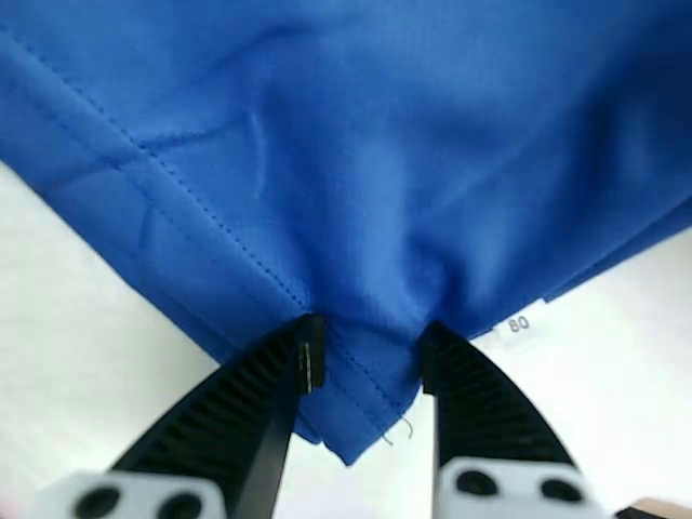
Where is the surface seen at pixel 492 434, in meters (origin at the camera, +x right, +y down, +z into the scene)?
(0.025, 0.030, 0.085)

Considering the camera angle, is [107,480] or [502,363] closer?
[107,480]

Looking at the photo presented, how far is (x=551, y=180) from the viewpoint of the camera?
0.115 m

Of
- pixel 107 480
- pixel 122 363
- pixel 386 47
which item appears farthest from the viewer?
pixel 122 363

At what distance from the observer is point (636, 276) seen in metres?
0.122

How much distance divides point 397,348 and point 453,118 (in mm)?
59

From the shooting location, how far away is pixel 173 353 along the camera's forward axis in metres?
0.131

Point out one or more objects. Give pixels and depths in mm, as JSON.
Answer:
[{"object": "small white label", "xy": [518, 325], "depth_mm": 128}]

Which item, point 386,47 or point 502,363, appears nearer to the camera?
point 386,47

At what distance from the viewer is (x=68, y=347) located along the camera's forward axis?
0.425 feet

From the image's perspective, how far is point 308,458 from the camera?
147 mm

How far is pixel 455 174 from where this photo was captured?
0.378ft

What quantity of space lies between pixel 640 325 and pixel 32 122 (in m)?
0.154

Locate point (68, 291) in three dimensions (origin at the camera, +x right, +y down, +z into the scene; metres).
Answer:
(-0.069, 0.008, 0.123)

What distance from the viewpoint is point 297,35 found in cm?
10.4

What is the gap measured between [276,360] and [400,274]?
0.038 metres

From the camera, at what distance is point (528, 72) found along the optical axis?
10.5cm

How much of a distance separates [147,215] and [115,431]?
6.8 cm
